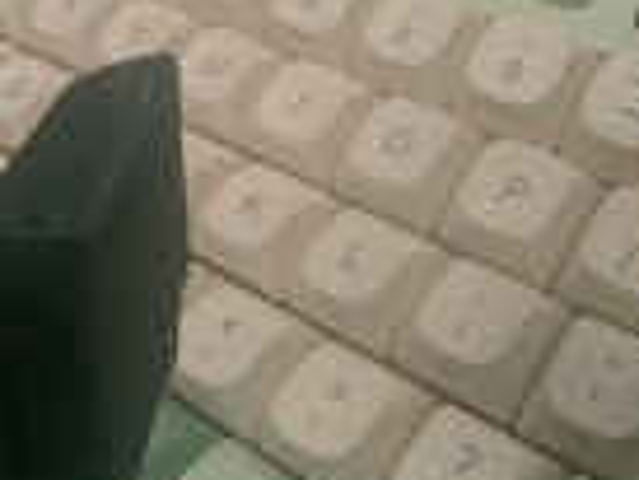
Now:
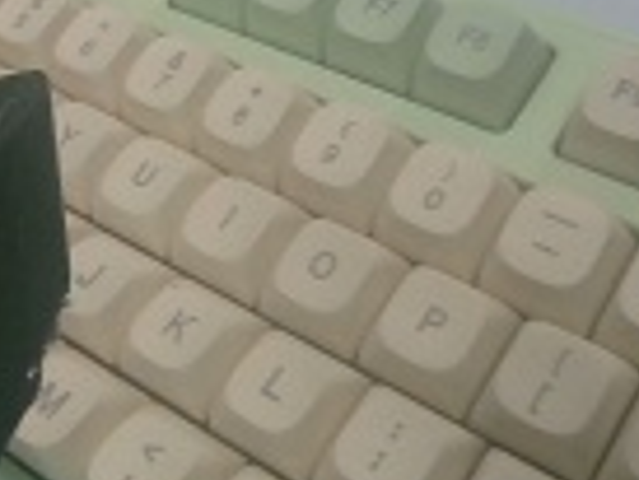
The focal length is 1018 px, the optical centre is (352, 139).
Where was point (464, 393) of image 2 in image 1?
[548, 262]
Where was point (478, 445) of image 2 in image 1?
[564, 313]
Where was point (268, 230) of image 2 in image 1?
[341, 111]
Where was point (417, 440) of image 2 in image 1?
[501, 307]
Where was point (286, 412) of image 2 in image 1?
[363, 288]
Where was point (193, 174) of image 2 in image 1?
[264, 62]
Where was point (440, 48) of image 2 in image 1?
out of view
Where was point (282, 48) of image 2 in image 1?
out of view
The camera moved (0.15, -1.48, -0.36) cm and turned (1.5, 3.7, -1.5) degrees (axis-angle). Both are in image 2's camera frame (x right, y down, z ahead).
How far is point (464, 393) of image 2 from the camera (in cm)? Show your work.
Match in image 1: (548, 262)
Lens distortion: small
Without the rotation = (548, 262) rotated by (-1.5, -3.7, 1.5) degrees = (478, 292)
Disparity in y = 292 − 393 = -101 px
Pixels from centre = 292 − 139 = 153 px
Depth = (focal length × move down − pixels from centre × move ahead) / disparity = (1018 × (-1.48) − 153 × (-0.36)) / (-101) = (-1506.64 − (-55.08)) / (-101) = -1451.56 / (-101) = 14.4 cm
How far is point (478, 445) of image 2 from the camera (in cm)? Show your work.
Match in image 1: (564, 313)
Lens distortion: small
Without the rotation = (564, 313) rotated by (-1.5, -3.7, 1.5) degrees = (492, 343)
Disparity in y = 343 − 445 = -102 px
Pixels from centre = 343 − 139 = 204 px
Depth = (focal length × move down − pixels from centre × move ahead) / disparity = (1018 × (-1.48) − 204 × (-0.36)) / (-102) = (-1506.64 − (-73.44)) / (-102) = -1433.2 / (-102) = 14.1 cm
